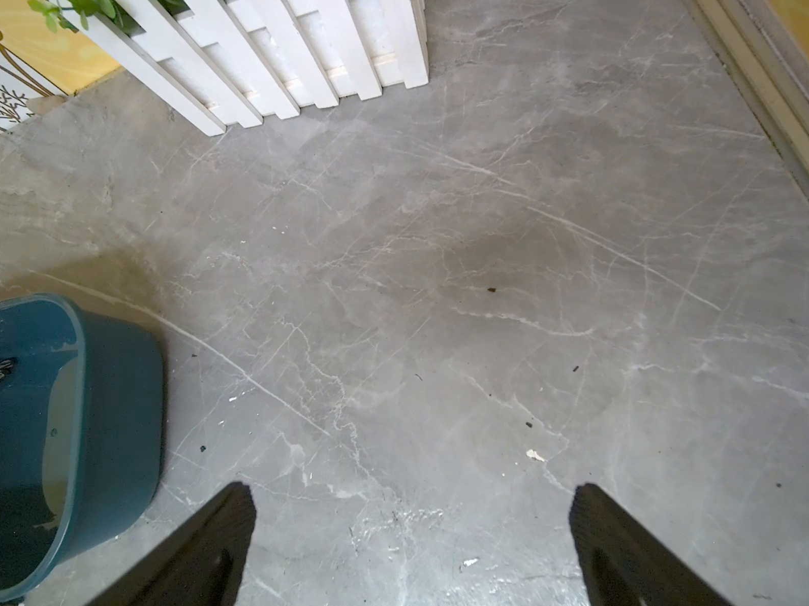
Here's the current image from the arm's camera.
The dark teal storage box seen at (24, 489) stays where it is. Does the white fence planter need to be moved left or right to reach it?
(1) right
(2) left
=> 2
Can you tell me whether moving the gripper 0.3 m forward would bring its fingertips beyond the white fence planter?
(1) No
(2) Yes
=> 2
Hey, in this wrist-cam shot, is the white fence planter down or up from the dark teal storage box seen at (24, 489)?
(1) up
(2) down
=> 1
